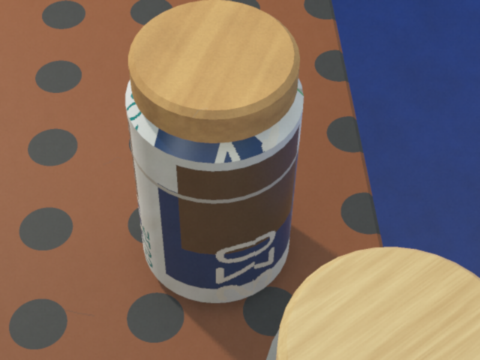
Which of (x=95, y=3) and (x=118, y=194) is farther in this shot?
(x=95, y=3)

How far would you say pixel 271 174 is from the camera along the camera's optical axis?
298 mm

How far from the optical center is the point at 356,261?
0.705 feet

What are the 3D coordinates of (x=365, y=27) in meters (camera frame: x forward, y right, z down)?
(1.421, 0.203, -0.246)

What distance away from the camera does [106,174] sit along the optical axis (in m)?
0.40

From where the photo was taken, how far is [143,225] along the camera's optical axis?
1.115 feet

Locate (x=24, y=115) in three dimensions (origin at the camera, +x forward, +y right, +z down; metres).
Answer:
(0.421, -0.103, -0.031)

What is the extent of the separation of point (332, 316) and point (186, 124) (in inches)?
3.65

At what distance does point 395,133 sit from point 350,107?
0.87 meters

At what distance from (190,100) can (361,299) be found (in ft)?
0.31

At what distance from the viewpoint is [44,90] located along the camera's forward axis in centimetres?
43.2

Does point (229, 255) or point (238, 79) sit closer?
point (238, 79)

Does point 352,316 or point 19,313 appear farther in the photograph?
point 19,313

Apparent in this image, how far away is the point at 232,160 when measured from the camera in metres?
0.28

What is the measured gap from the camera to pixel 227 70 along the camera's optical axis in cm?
28.1

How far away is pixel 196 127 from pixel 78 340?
11.9cm

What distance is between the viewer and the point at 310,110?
426 mm
